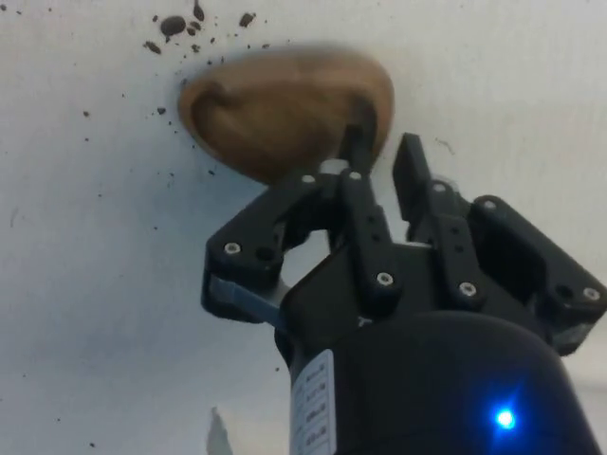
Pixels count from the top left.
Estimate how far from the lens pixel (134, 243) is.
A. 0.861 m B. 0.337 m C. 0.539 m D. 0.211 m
B.
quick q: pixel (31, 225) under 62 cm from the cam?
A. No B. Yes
B.
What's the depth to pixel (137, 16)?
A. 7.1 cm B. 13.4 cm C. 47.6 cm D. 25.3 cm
D.
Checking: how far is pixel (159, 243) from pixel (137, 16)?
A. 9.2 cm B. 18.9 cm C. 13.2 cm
C.
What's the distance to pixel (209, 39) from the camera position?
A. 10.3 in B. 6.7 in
A.
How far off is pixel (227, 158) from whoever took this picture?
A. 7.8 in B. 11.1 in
B.
